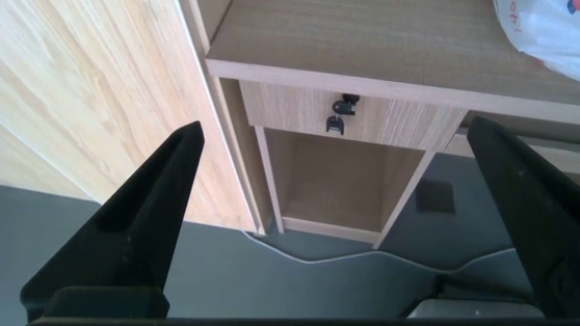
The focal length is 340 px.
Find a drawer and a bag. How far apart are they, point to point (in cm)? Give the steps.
Drawer: pixel (391, 123), depth ~ 42.8 cm
Bag: pixel (564, 5), depth ~ 29.0 cm
Offset across the image ~ 14.6 cm
Depth offset = 42.8 - 29.0 = 13.8 cm
Distance = sqrt(offset across the image**2 + depth offset**2) = sqrt(14.6**2 + 13.8**2) = 20.1 cm
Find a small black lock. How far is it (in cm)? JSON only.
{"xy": [334, 123], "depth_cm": 42.0}
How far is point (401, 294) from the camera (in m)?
0.84
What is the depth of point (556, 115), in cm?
35.3
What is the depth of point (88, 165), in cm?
71.6
